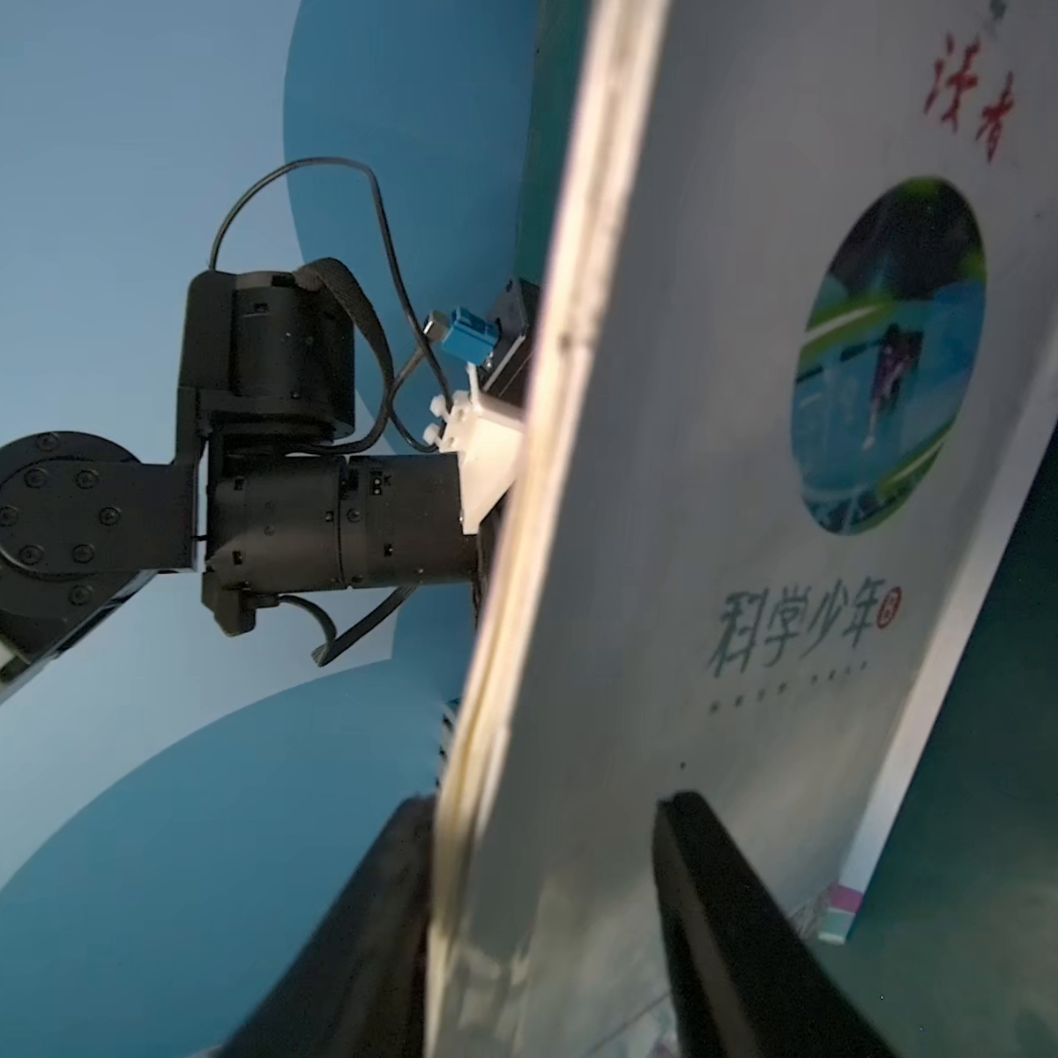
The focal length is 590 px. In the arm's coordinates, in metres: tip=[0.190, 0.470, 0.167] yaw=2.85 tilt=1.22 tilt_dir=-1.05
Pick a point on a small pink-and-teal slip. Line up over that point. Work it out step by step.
Small pink-and-teal slip: at (838, 903)
Going straight down, the gripper lands at: (1039, 772)
Offset right in the picture ≈ -0.068 m
Offset up in the picture ≈ -0.050 m
Picture right, in the arm's axes = (cos(yaw), sin(yaw)) = (cos(2.85), sin(2.85)) = (-0.958, 0.287)
Picture up, in the arm's axes = (-sin(yaw), cos(yaw)) = (-0.287, -0.958)
Move = offset right × picture right + offset up × picture up = -0.068 × (-0.958, 0.287) + (-0.050) × (-0.287, -0.958) = (0.079, 0.028) m
Goal = tip + move = (0.190, 0.470) + (0.079, 0.028) = (0.269, 0.498) m
Length of the move = √(0.079² + 0.028²) = 0.084 m
Already lined up (within 0.02 m)? 0.084 ≥ 0.02, so no
